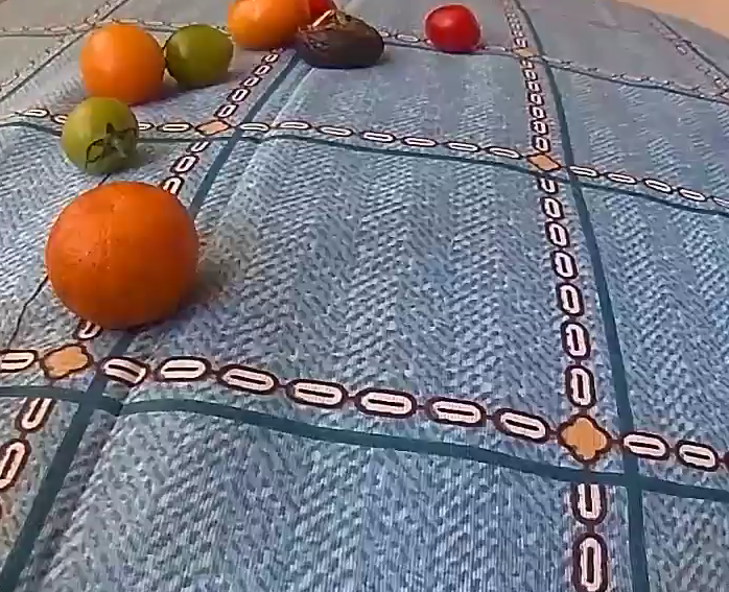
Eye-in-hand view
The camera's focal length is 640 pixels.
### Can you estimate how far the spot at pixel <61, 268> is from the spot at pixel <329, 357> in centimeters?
around 6.8 cm

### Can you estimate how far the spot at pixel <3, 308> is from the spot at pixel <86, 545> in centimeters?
around 8.3 cm

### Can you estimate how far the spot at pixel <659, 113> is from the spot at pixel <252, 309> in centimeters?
around 24.6 cm

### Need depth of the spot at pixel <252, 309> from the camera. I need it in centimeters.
around 16.2 cm

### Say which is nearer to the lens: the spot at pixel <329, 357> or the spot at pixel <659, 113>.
the spot at pixel <329, 357>

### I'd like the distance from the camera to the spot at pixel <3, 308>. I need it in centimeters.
around 15.9 cm

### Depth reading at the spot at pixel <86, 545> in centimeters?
around 10.8 cm

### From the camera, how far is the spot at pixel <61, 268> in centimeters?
around 14.2 cm

